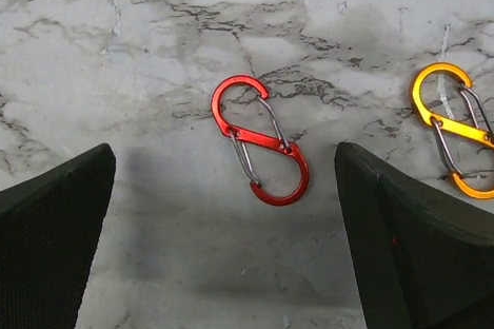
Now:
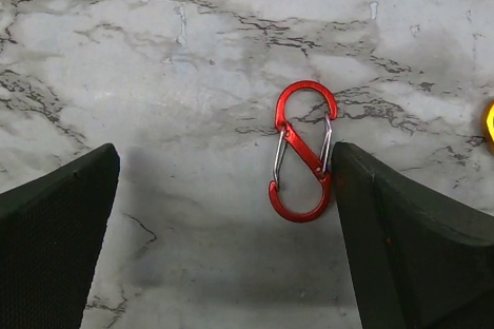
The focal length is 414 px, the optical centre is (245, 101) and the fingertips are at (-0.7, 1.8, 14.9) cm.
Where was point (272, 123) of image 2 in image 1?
[207, 107]
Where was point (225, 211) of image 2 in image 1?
[167, 194]
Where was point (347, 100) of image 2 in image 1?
[278, 80]
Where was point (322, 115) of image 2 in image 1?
[255, 96]
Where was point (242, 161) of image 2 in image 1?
[180, 145]
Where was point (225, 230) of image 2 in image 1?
[167, 213]
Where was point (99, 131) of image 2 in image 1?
[42, 123]
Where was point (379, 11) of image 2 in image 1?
out of view
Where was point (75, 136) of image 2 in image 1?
[19, 130]
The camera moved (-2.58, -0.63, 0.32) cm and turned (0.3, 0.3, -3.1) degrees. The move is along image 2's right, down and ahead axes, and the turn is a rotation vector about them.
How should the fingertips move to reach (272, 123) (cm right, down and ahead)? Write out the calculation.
Same point in image 1: (207, 107)
Lens distortion: small
Without the rotation = (207, 107) rotated by (-0.3, -0.3, 3.1) degrees = (204, 107)
Shift in x = 204 - 272 = -68 px
Pixels from centre = 204 - 245 = -41 px
Depth = (focal length × move right - pixels from centre × move ahead) / shift = (414 × (-2.58) - (-41) × 0.32) / (-68) = (-1068.12 - (-13.12)) / (-68) = -1055 / (-68) = 15.5 cm
Right of the camera = (x - centre x) × depth / focal length = (272 - 245) × 15.5 / 414 = 1.0 cm
Down from the camera = (y - centre y) × depth / focal length = (123 - 101) × 15.5 / 414 = 0.8 cm
Offset = (right, down, depth) - fingertips = (1.0, 0.8, 15.5) - (-0.7, 1.8, 14.9) = (1.7, -1.0, 0.6) cm
Would the fingertips close on that exact spot? maybe
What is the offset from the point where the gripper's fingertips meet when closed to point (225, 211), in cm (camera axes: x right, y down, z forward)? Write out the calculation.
Same point in image 1: (167, 194)
Lens distortion: small
Without the rotation = (167, 194) rotated by (-0.3, -0.3, 3.1) degrees = (160, 192)
Shift in x = 160 - 225 = -65 px
Pixels from centre = 160 - 245 = -85 px
Depth = (focal length × move right - pixels from centre × move ahead) / shift = (414 × (-2.58) - (-85) × 0.32) / (-65) = (-1068.12 - (-27.2)) / (-65) = -1040.92 / (-65) = 16.0 cm
Right of the camera = (x - centre x) × depth / focal length = (225 - 245) × 16.0 / 414 = -0.8 cm
Down from the camera = (y - centre y) × depth / focal length = (211 - 101) × 16.0 / 414 = 4.3 cm
Offset = (right, down, depth) - fingertips = (-0.8, 4.3, 16.0) - (-0.7, 1.8, 14.9) = (-0.1, 2.5, 1.1) cm
Would the fingertips close on that exact spot? no
